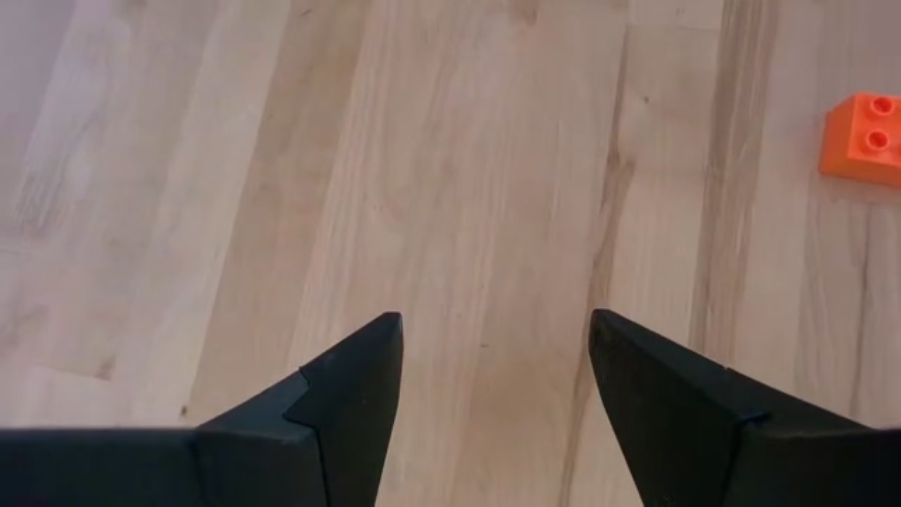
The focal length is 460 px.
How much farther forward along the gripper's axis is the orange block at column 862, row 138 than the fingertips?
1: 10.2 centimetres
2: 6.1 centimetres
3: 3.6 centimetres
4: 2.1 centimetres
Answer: 1
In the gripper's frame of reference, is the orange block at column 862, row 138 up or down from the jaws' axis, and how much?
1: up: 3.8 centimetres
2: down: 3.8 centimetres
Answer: 1
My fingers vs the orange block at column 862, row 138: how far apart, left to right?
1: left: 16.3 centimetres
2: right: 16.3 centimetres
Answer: 2
